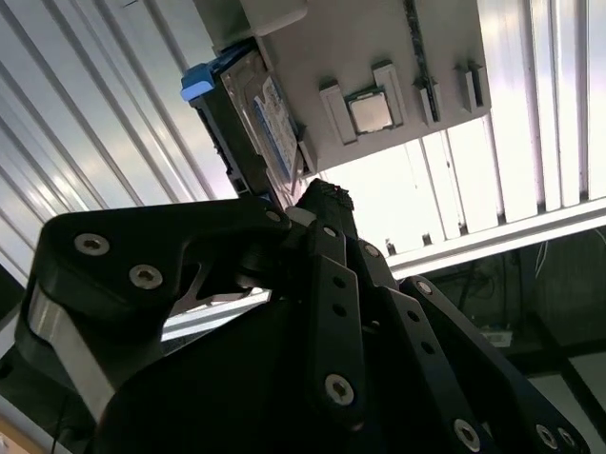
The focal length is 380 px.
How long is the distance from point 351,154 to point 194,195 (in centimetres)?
17.0

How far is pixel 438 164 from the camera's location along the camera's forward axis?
14.62 inches

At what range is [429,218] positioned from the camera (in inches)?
15.88

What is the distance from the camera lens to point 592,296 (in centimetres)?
146.9

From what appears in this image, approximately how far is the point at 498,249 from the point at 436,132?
16.0cm

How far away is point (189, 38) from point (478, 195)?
0.313 metres

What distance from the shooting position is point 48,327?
75 mm

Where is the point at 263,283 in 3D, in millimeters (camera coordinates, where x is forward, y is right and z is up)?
(113, -12, -17)

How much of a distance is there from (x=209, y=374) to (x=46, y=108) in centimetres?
39.8

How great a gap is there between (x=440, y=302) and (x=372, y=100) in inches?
9.78

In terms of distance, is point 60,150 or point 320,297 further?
point 60,150

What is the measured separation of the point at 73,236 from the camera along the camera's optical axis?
7.6 cm

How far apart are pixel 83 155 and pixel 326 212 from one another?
1.128ft

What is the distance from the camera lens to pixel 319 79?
32.4cm

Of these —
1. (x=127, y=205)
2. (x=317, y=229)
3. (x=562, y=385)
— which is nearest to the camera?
(x=317, y=229)

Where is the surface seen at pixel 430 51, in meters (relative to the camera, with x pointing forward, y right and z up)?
(0.308, 0.104, 0.144)

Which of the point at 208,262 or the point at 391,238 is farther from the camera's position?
the point at 391,238

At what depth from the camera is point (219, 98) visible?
0.193 m

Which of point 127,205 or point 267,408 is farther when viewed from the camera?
point 127,205

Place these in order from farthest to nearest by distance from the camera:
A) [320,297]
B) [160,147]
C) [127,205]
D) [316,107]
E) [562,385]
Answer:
[562,385] > [127,205] > [160,147] > [316,107] > [320,297]

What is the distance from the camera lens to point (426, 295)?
112 millimetres

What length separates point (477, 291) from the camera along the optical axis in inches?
58.73

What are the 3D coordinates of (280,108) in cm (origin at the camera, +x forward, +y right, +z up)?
(30.0, -1.8, 9.5)
